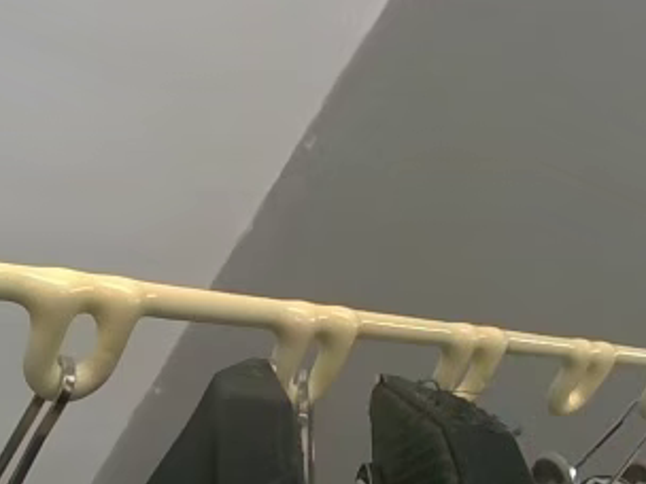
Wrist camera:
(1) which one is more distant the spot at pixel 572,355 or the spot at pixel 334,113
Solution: The spot at pixel 334,113.
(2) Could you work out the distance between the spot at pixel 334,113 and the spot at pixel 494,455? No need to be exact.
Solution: Approximately 917 mm.
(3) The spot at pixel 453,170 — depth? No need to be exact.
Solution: Approximately 890 mm.
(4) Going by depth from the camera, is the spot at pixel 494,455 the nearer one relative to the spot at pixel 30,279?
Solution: Yes.
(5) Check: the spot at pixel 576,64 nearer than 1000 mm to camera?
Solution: Yes.
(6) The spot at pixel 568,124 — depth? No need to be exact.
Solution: Approximately 837 mm.
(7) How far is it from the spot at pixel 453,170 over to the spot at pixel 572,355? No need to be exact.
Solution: Approximately 710 mm.
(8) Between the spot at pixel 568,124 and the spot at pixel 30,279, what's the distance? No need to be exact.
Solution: Approximately 784 mm.
